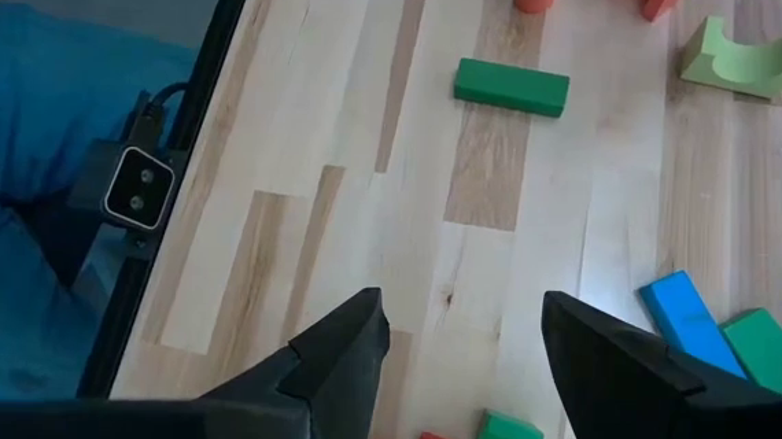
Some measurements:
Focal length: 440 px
Treating the image as a 2D array with row 0 at the bottom, is the blue block near (671, 298) in a lower-numbered row than the red arch block near (659, 7)?
yes

Suppose a hand presses on the camera-view right side of the green bar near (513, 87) and shoves it sideways; will the green bar go toward the gripper or away from the gripper?
toward the gripper

If this photo were printed on thin paper and held up to a light, would the green bar look to the left or right of the red arch block near (659, 7) when seen from the front?
left

